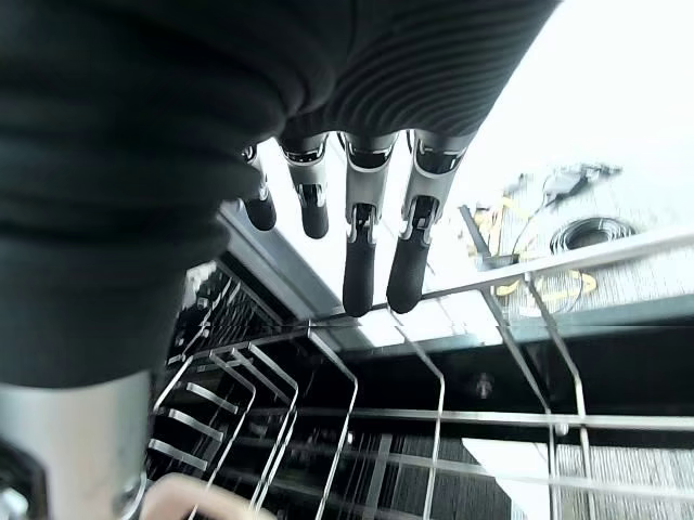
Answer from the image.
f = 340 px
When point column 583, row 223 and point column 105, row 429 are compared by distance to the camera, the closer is point column 105, row 429.
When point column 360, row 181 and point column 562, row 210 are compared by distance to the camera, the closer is point column 360, row 181.
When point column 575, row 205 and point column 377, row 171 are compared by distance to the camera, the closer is point column 377, row 171.
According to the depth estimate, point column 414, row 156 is 11.0 centimetres from the camera.
